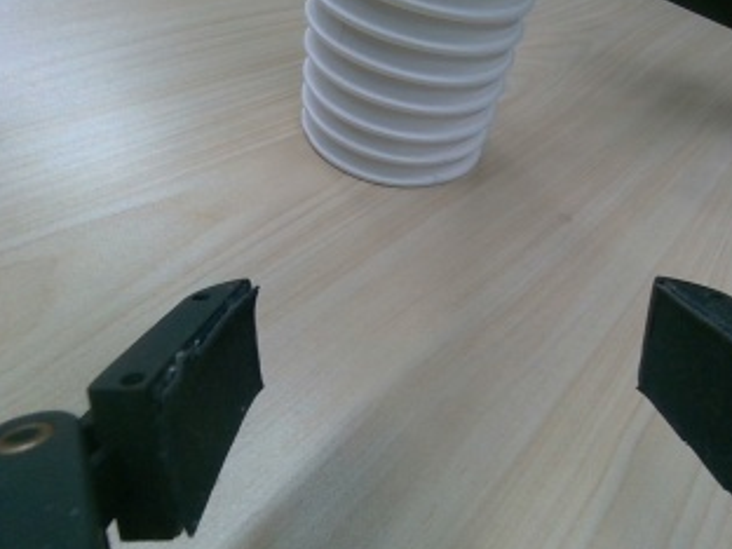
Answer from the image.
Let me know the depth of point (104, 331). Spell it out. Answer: One hundred fifty-seven millimetres
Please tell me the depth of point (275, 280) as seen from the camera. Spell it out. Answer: One hundred seventy-nine millimetres
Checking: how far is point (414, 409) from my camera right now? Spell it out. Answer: One hundred fifty-three millimetres
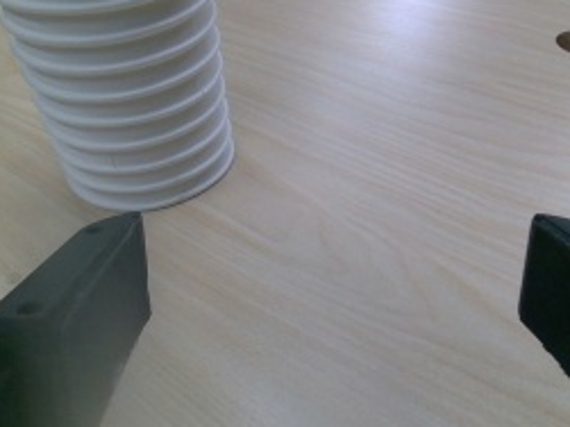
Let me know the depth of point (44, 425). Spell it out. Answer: Sixty-eight millimetres
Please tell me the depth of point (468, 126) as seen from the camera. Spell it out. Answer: Two hundred seventy-five millimetres
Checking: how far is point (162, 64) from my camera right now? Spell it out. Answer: One hundred ninety millimetres
